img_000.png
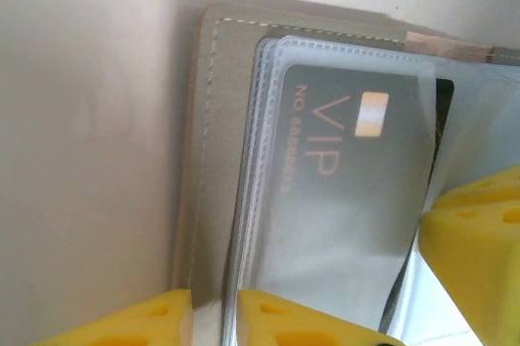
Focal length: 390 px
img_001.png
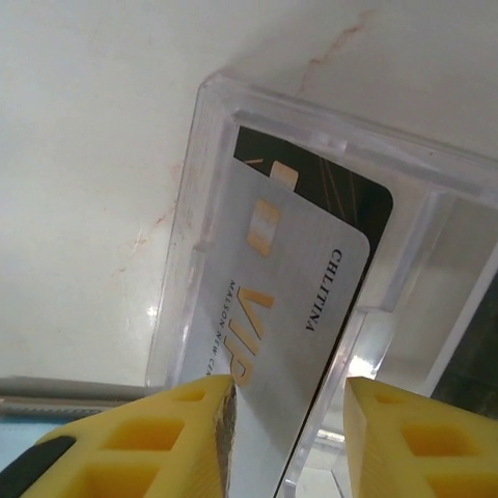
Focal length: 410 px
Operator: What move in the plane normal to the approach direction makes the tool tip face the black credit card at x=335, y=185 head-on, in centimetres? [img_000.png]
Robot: Correction is 3.0cm right and 2.6cm up.
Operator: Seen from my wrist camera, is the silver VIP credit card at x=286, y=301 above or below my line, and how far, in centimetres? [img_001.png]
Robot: Nudge it 2.4cm up.
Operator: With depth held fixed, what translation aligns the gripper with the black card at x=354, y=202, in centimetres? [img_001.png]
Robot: The move is 1.1cm right and 4.7cm up.
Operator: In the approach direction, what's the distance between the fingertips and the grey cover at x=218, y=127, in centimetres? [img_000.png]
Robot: 0.9cm in the pointing direction.
